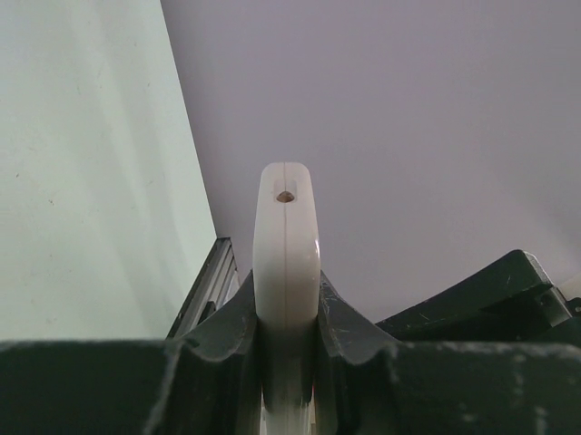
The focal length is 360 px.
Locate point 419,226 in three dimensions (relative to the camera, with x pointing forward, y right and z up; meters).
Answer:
(0.748, 0.267, -0.012)

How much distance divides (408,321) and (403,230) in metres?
0.592

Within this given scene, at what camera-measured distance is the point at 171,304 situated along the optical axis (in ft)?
1.516

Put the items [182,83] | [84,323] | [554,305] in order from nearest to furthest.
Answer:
1. [554,305]
2. [84,323]
3. [182,83]

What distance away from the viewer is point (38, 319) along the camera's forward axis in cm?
24.1

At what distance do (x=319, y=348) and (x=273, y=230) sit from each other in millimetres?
34

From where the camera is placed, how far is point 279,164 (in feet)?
0.399

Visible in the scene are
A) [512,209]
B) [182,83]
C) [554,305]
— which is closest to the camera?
[554,305]

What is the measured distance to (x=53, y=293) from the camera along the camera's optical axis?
0.257m

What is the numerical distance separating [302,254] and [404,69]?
0.638 metres

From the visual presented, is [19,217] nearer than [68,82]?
Yes

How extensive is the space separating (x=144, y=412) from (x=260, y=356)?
0.076m

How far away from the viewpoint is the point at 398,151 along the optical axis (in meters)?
0.687

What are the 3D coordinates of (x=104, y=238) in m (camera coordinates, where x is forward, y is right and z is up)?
(0.332, -0.178, -0.017)

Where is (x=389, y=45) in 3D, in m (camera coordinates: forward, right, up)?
(0.618, 0.169, 0.307)

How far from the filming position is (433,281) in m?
0.802

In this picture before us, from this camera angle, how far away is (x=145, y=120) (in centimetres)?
44.6

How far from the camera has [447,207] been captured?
2.391 ft

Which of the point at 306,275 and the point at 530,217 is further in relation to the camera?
the point at 530,217

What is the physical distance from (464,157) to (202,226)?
1.683 ft

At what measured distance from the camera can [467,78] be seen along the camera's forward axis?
2.059 feet

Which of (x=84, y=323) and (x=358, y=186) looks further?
(x=358, y=186)

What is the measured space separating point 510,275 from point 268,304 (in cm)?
14.0
